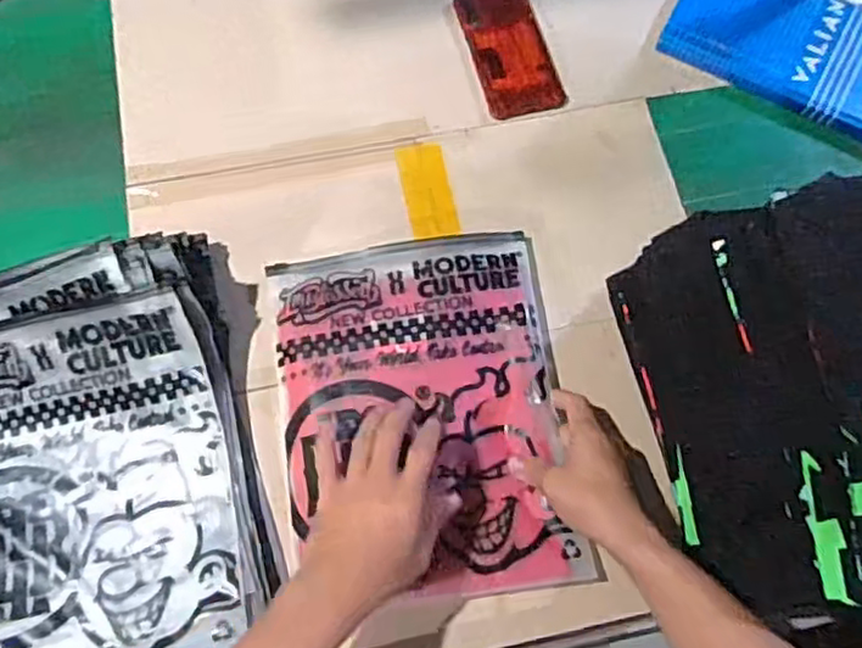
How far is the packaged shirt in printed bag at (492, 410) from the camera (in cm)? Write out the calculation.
Edge pixels: (419, 238), (466, 597)
Real span: about 31.7 cm
Apparent span = sqrt((466 - 419)^2 + (597 - 238)^2) = 362 px
Focal length: about 750 px
Distance = focal length * real span / apparent span = 750 * 31.7 / 362 = 65.7 cm
